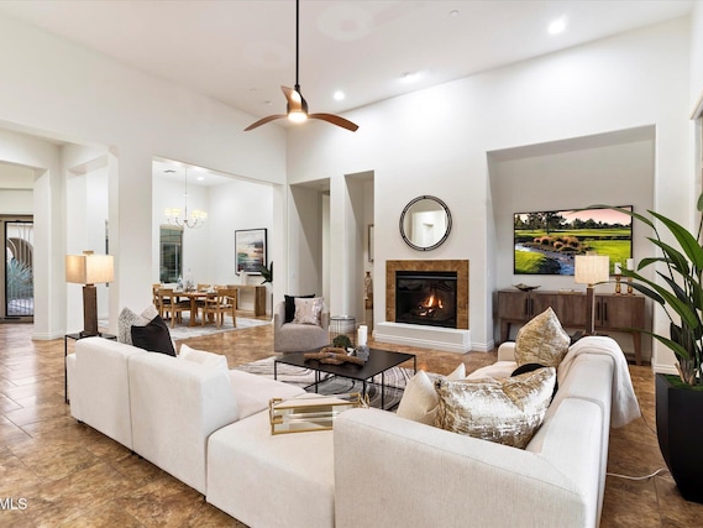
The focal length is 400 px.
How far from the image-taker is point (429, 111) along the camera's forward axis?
5.98m

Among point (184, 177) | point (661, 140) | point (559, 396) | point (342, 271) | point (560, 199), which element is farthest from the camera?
point (184, 177)

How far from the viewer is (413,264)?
6.18 meters

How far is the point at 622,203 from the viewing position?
536cm

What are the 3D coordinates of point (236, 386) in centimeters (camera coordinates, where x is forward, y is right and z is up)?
(267, -79, -83)

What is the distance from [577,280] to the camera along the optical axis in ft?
13.6

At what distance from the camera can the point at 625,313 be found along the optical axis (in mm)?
4953

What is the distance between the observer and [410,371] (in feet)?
14.9

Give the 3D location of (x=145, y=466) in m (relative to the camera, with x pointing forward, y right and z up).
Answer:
(2.40, -1.28, -1.26)

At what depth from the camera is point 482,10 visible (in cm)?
411

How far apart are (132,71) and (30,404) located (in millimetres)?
4091

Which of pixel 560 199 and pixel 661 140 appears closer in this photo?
pixel 661 140

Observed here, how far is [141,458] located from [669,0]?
614cm

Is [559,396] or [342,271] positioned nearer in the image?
[559,396]

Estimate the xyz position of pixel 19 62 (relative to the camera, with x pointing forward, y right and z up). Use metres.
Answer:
(3.97, -3.47, 2.10)

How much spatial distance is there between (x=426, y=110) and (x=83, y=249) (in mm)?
6097

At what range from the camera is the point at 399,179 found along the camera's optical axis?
6.29 meters

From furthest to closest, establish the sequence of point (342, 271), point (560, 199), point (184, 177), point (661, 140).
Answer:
point (184, 177) > point (342, 271) > point (560, 199) > point (661, 140)

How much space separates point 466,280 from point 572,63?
2971mm

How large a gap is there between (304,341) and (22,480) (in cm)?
307

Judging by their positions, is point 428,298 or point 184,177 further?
point 184,177

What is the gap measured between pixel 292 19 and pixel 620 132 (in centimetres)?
398

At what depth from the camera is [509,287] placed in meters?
6.01
